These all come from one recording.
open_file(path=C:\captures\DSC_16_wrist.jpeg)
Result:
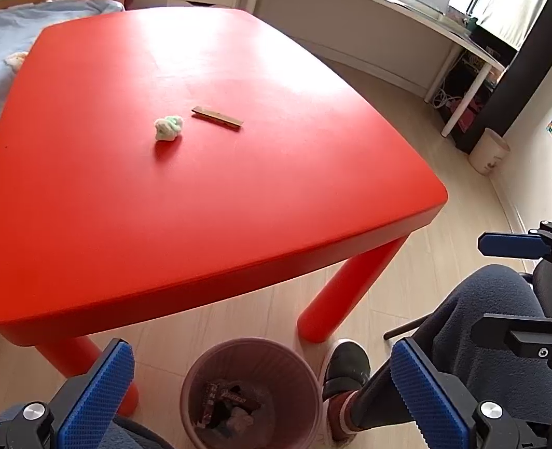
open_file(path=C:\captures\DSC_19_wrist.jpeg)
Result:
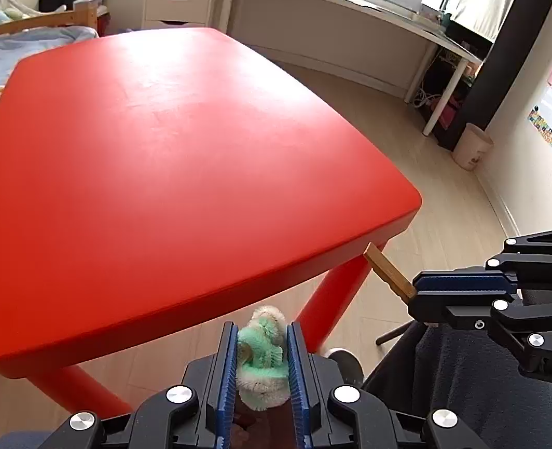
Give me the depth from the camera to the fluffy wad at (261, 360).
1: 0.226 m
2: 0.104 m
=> 2
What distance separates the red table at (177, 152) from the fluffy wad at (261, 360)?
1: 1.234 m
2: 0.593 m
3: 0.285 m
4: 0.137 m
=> 3
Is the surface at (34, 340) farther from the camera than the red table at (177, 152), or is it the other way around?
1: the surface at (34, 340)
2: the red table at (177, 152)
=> 2
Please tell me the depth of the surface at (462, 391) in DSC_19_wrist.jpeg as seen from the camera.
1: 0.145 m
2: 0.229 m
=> 2
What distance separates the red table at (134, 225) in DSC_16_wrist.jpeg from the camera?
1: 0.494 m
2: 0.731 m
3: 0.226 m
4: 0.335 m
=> 3
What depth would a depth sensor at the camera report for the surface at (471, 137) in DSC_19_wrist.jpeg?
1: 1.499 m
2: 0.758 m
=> 1
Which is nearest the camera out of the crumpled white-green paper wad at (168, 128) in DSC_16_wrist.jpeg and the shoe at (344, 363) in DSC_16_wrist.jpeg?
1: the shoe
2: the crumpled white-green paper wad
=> 2
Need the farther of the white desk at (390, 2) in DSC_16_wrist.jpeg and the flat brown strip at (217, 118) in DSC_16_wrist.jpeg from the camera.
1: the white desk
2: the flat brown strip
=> 1
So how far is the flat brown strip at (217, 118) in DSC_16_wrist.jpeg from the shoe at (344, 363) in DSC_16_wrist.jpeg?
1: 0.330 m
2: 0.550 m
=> 2
